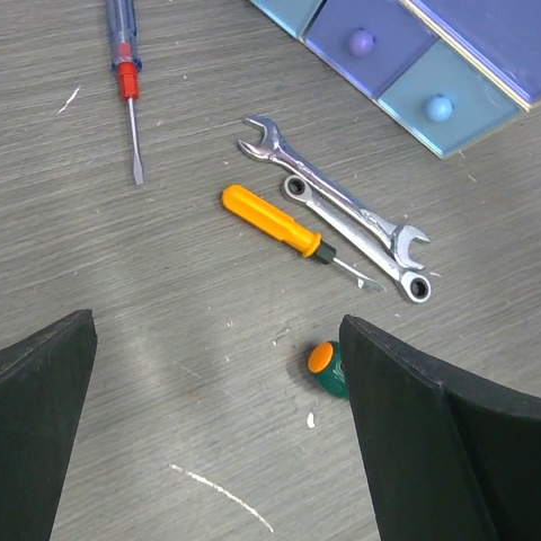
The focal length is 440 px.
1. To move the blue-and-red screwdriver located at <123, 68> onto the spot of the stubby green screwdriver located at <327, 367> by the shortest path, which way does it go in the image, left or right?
right
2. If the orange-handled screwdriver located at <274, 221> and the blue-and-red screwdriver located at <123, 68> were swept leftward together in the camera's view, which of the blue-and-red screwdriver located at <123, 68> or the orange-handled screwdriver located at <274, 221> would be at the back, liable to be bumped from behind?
the orange-handled screwdriver
